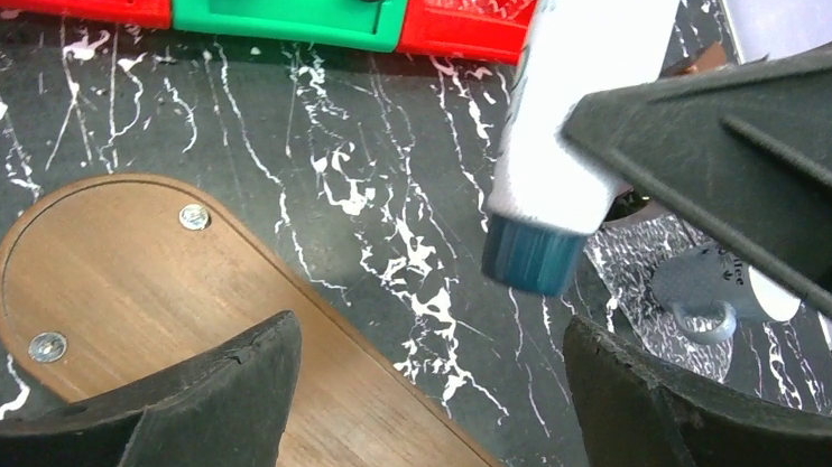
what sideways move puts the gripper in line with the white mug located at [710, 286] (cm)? right by 20.2 cm
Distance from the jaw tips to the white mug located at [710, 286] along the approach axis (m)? 0.135 m
